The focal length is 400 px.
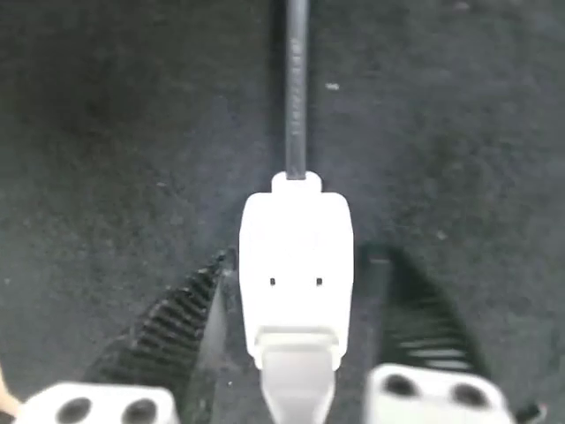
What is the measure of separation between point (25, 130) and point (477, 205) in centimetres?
12.4

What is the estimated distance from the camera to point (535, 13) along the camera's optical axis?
82 millimetres

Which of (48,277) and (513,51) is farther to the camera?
(48,277)

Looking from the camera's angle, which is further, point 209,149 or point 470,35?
point 209,149

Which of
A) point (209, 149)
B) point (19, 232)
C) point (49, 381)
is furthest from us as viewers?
point (49, 381)

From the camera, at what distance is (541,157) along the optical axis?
0.10m

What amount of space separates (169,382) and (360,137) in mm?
70

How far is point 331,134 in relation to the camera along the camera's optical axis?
10.1cm

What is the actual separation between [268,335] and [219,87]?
6.5cm

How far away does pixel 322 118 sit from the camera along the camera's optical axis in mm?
99

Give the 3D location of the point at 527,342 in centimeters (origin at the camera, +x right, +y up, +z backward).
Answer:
(8.0, -4.3, -12.8)

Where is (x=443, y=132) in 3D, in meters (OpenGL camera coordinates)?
(0.040, 0.018, -0.097)

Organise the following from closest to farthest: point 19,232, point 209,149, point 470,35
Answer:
point 470,35 < point 209,149 < point 19,232

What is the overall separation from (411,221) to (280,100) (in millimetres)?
49

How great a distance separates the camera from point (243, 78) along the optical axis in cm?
9.7

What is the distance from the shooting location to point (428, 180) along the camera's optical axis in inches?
4.09

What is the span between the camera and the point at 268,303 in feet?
0.34

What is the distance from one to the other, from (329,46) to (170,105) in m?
0.04

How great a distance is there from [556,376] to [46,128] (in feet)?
0.58

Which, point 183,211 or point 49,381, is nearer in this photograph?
point 183,211

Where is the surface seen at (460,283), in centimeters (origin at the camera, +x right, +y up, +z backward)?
(5.4, -2.2, -11.9)

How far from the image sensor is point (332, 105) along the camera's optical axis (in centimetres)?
9.7

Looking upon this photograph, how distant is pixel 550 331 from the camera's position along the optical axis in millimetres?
124
